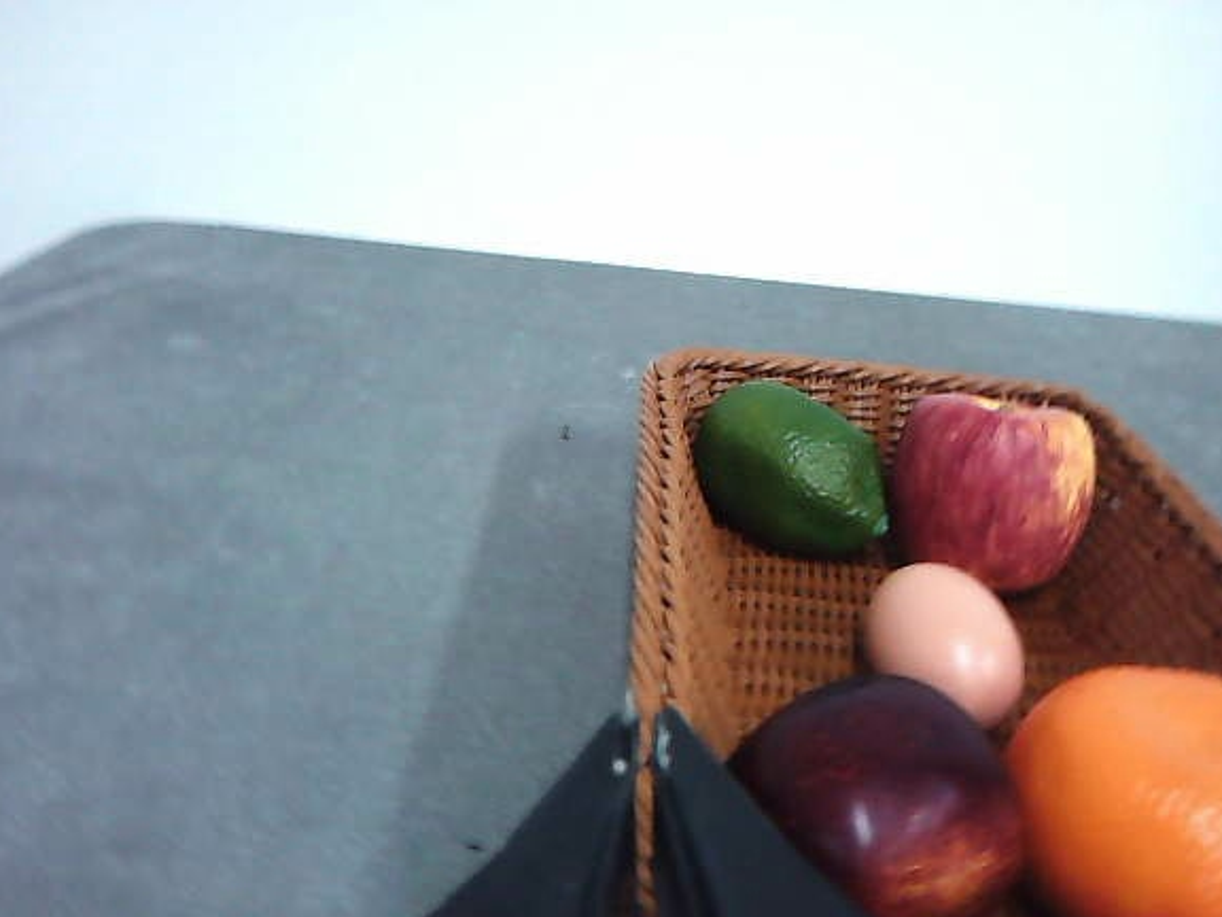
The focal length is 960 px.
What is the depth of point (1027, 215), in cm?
70.7
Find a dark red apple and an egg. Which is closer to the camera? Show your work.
Dark red apple: pixel (889, 801), depth ≈ 20.1 cm
Egg: pixel (945, 639), depth ≈ 28.2 cm
Depths: 20.1 < 28.2
Answer: dark red apple
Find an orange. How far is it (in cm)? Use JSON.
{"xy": [1170, 818], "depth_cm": 20.7}
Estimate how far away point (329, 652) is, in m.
0.319
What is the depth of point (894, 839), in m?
0.197
